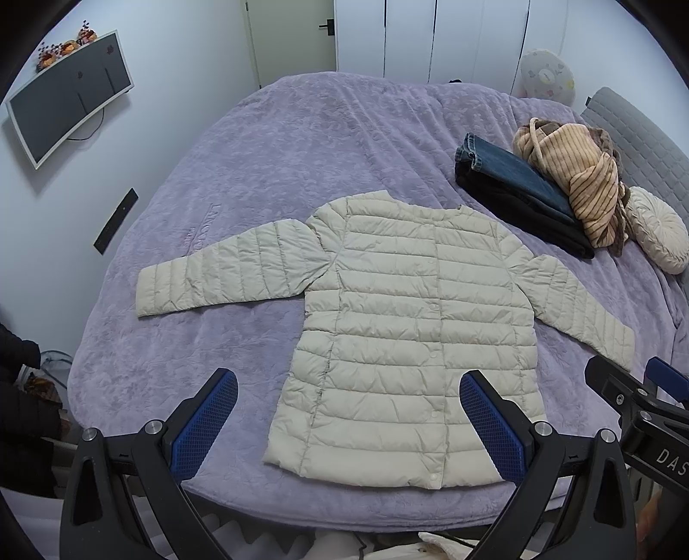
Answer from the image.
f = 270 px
Measured from the camera, the surface at (411, 138) is 72.9 centimetres away.
The distance from the surface at (376, 468) to the surface at (302, 417) is 11.6 centimetres.
The surface at (236, 444) and the surface at (411, 138) are 90.1 centimetres apart.
From where the picture was taken, the surface at (236, 444) is about 30.4 centimetres away.
Looking through the camera, the surface at (377, 131) is about 72.0 centimetres away.
